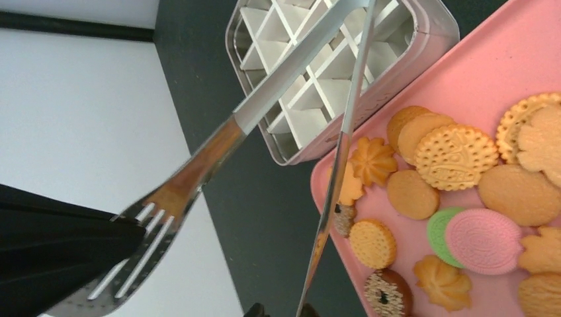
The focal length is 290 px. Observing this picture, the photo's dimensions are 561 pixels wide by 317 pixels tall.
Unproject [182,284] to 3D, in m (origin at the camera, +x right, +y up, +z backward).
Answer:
(-0.198, -0.245, -0.564)

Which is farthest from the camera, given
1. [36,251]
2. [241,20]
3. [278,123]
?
[241,20]

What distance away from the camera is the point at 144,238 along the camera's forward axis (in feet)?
0.404

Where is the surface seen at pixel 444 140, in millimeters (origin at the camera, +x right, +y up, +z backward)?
(104, 13, -183)

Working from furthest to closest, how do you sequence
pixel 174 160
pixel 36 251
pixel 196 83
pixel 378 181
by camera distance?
pixel 174 160
pixel 196 83
pixel 378 181
pixel 36 251

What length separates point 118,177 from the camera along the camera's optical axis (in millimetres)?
598

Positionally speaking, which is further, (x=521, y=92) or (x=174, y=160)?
(x=174, y=160)

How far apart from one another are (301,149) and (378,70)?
93 mm

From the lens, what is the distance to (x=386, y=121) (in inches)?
9.63

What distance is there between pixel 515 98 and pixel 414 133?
59 millimetres

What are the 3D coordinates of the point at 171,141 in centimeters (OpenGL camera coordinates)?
(-26.9, 4.7, -69.7)

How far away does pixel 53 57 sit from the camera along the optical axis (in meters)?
0.648

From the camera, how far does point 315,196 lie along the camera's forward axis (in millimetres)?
318

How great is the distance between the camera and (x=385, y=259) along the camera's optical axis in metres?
0.256

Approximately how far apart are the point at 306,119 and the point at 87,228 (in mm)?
209

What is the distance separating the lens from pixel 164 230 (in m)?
0.128

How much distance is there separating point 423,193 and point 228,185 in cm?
36.9

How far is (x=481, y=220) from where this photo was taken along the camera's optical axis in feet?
0.610

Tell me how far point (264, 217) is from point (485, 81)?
0.332 m

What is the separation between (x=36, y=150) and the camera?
546 millimetres

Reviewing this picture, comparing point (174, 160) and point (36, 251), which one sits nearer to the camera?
point (36, 251)

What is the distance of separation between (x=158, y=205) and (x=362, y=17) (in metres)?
0.186

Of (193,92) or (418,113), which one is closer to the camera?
(418,113)
